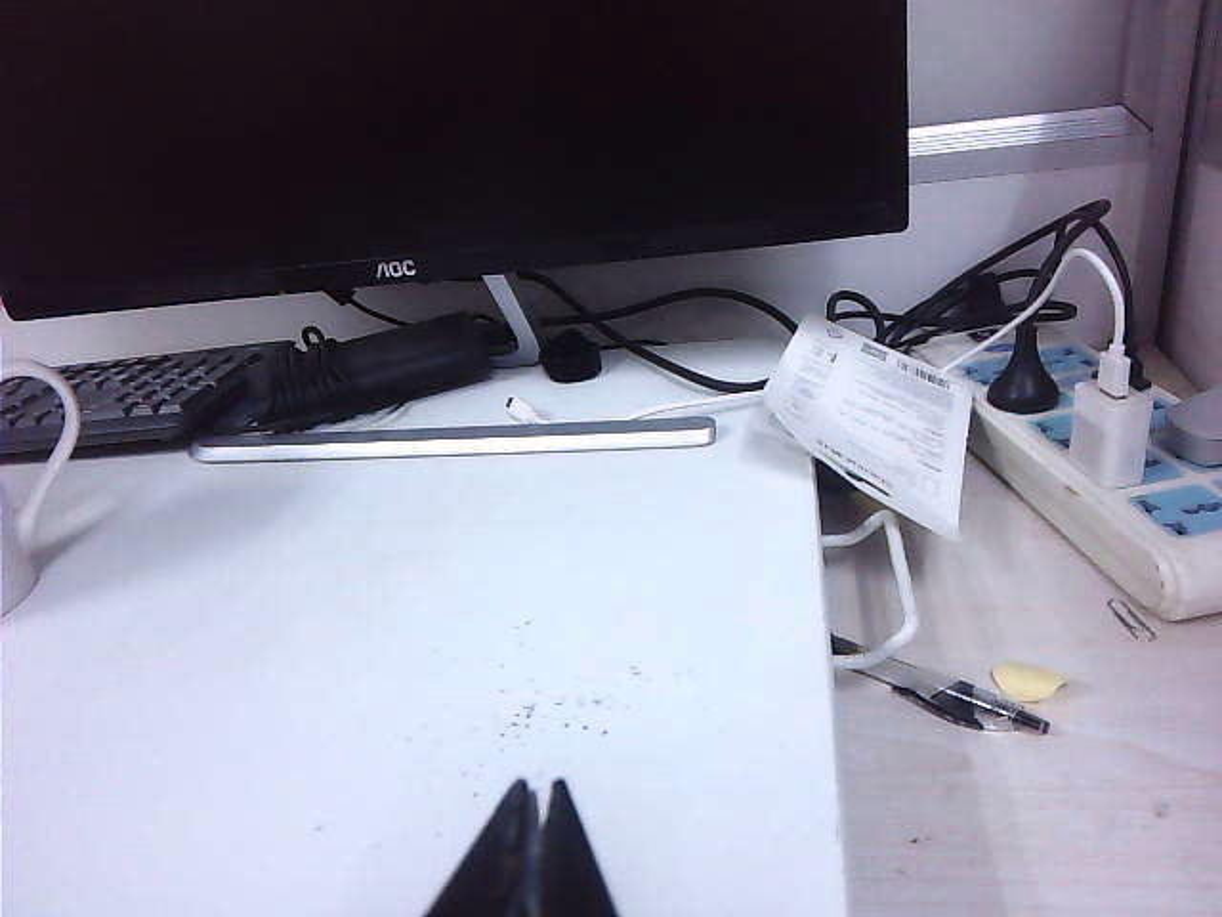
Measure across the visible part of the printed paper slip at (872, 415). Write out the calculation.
Real size ≈ 10.3 cm
Edges: (778, 366), (964, 464)
Size in pixels = √((964 - 778)² + (464 - 366)²) = 210 px
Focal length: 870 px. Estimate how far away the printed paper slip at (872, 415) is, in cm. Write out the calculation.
Distance from the camera = focal length · real size / size in pixels = 870 · 10.3 / 210 = 42.7 cm
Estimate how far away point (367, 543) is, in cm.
39.0
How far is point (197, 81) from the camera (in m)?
0.46
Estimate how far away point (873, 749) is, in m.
0.32
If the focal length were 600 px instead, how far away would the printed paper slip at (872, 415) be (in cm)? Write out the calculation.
Distance from the camera = focal length · real size / size in pixels = 600 · 10.3 / 210 = 29.4 cm
